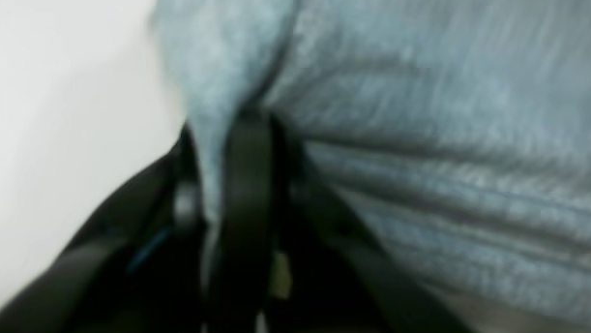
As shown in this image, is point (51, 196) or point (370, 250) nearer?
point (370, 250)

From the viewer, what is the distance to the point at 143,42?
0.442ft

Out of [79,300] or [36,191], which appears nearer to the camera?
[79,300]

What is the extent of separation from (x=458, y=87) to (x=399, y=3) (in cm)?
2.8

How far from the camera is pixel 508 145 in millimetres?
153

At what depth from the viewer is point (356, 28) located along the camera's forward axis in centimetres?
13.9

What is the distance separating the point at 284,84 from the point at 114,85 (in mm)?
44

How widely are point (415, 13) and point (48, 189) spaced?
0.353 ft

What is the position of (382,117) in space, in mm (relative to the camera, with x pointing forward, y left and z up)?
(142, -22, 13)

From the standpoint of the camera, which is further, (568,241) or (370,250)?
(568,241)

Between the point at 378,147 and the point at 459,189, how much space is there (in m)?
0.026

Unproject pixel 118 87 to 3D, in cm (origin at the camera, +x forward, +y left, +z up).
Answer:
(13.3, 4.6, 2.1)

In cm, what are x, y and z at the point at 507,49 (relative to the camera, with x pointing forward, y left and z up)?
(15.8, -6.0, 3.3)

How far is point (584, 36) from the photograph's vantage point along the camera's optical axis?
0.173 meters

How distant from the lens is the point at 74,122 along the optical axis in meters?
0.130

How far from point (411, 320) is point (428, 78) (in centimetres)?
9.2

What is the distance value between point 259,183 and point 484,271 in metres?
0.091

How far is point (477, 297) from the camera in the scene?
156mm

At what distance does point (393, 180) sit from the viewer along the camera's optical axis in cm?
14.5

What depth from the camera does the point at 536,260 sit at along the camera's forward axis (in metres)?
0.160

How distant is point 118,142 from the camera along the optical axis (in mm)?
134
